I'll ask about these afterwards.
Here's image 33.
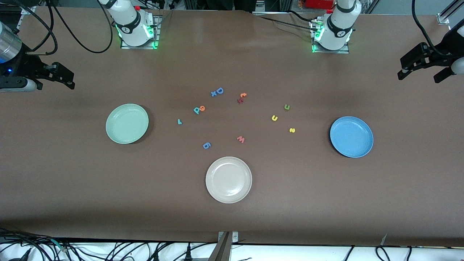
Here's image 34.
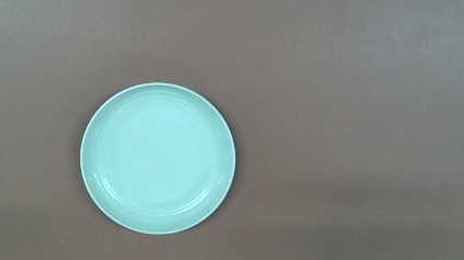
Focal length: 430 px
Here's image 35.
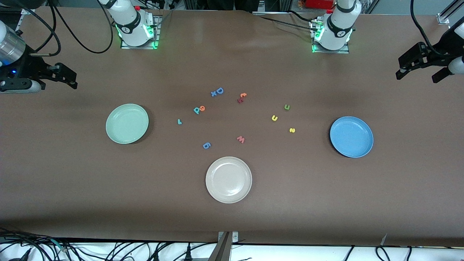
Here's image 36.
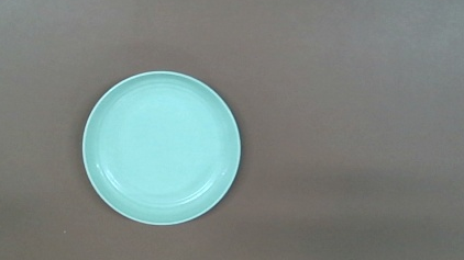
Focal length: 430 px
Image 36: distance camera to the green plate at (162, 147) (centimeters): 56
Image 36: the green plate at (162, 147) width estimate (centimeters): 20
